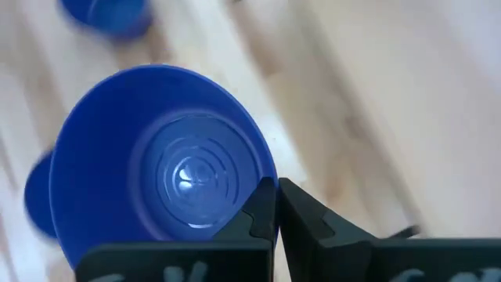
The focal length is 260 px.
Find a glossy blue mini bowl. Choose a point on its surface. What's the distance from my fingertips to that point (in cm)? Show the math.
Where the fingertips would meet: pixel (276, 185), depth ≈ 10.9 cm
Glossy blue mini bowl: pixel (160, 160), depth ≈ 14.5 cm
Ahead = object depth - fingertip depth = 14.5 - 10.9 = 3.6 cm
Right of the fingertips ≈ -6.3 cm
Down from the fingertips ≈ -0.8 cm
Straight-line distance = √(ahead² + right² + down²) = √(3.6² + (-6.3)² + (-0.8)²) = 7.3 cm
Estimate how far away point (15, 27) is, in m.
0.36
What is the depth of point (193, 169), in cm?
14.4
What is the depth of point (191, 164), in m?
0.14
